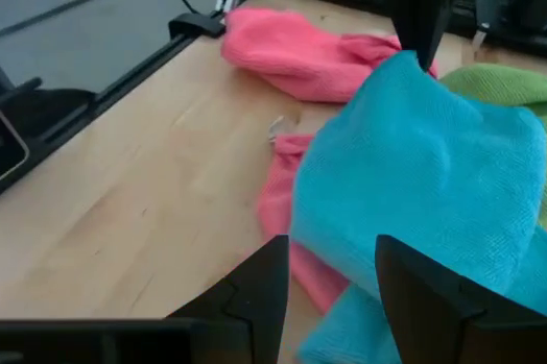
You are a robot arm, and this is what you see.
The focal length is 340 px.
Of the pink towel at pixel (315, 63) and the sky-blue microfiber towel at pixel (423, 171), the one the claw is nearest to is the sky-blue microfiber towel.
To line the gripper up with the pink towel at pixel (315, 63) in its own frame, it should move 0.002 m left and 0.056 m up.
